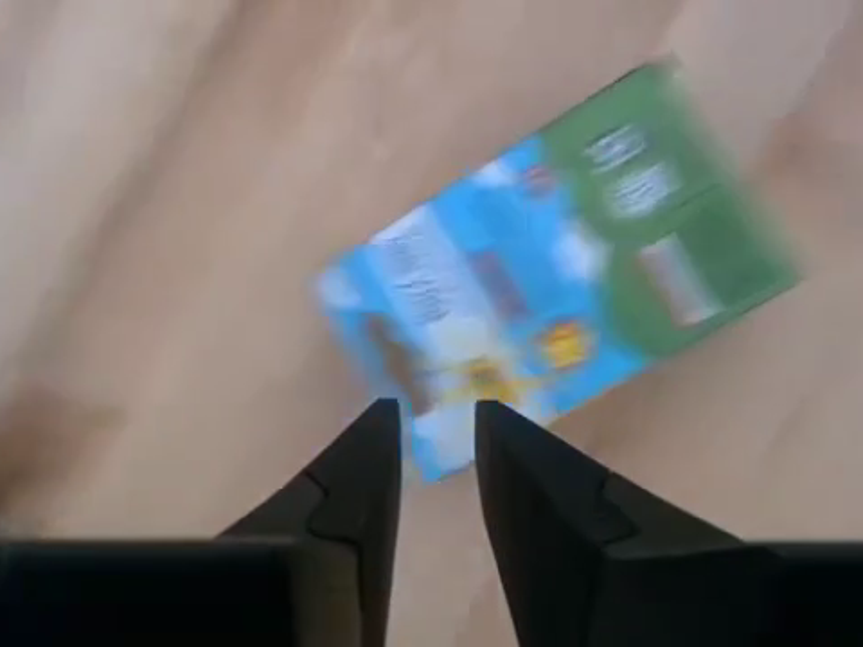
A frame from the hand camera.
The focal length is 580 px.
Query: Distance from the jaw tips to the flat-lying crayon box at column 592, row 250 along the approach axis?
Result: 2.2 in
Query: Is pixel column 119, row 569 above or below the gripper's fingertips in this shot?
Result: below
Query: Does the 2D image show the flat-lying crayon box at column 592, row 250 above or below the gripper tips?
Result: above
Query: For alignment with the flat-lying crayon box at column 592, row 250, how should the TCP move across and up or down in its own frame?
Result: 1.7 in to the right, 0.9 in up
